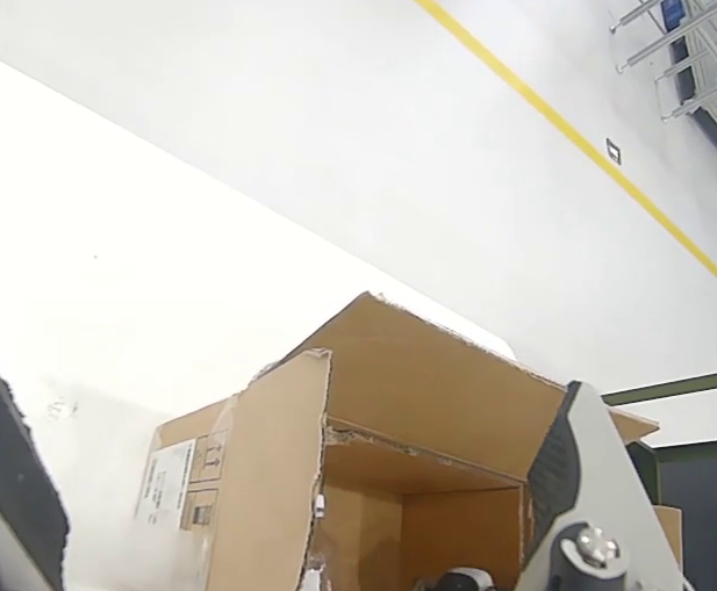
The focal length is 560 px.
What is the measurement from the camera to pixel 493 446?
17.26 inches

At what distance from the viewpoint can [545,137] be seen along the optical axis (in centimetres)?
255.8

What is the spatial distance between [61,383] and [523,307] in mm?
1835

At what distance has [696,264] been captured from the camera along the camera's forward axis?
130.56 inches

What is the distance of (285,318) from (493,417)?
0.871ft

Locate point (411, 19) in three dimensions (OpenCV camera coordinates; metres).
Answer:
(0.188, -0.999, 2.152)

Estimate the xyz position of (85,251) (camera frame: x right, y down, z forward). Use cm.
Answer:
(-24.0, -4.1, 46.9)

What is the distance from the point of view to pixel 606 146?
293.3 cm

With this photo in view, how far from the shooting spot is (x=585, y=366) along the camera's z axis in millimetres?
2214

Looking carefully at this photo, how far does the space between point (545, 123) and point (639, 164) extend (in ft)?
2.890

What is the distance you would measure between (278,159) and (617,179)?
2039mm

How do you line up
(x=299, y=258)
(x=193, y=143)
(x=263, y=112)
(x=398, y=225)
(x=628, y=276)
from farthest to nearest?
(x=628, y=276)
(x=398, y=225)
(x=263, y=112)
(x=193, y=143)
(x=299, y=258)

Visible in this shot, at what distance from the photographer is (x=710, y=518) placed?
119.7 centimetres

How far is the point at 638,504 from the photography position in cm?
9.4

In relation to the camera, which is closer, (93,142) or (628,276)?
(93,142)

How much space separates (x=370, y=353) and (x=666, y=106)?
4.073m

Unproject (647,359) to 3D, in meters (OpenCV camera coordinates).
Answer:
(1.270, 0.286, 2.580)

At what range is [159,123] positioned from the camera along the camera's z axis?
4.224 feet

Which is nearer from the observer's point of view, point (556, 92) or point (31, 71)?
point (31, 71)

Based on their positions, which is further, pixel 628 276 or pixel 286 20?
pixel 628 276

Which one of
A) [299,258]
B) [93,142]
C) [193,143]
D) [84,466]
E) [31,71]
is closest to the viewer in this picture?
[84,466]

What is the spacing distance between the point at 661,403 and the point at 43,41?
2.559 metres

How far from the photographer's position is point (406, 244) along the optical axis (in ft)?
5.716
